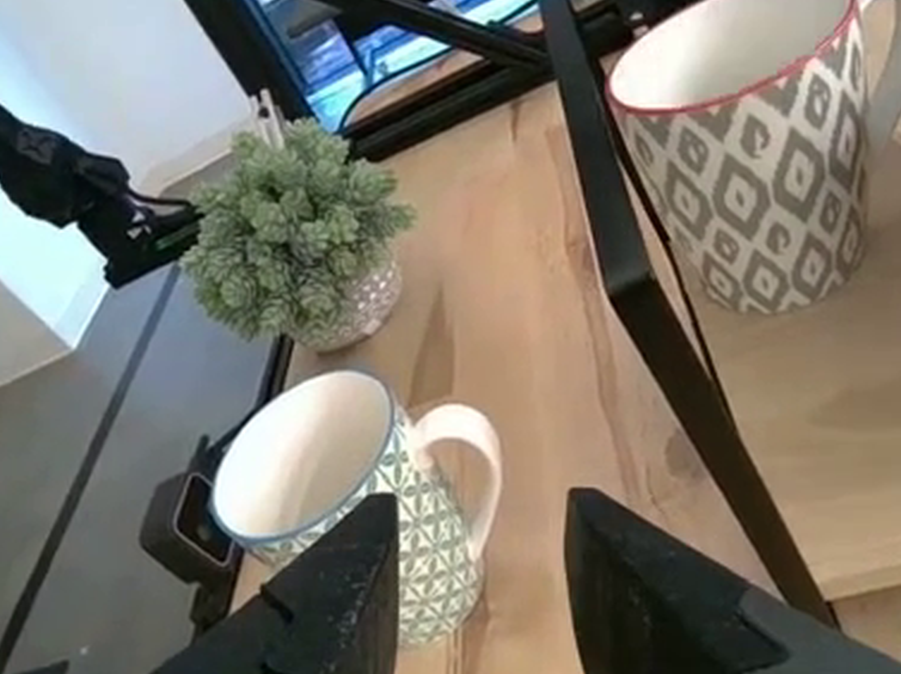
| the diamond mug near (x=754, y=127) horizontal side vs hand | right |
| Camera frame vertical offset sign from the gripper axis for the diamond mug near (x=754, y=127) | up |
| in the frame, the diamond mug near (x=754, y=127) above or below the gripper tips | above |
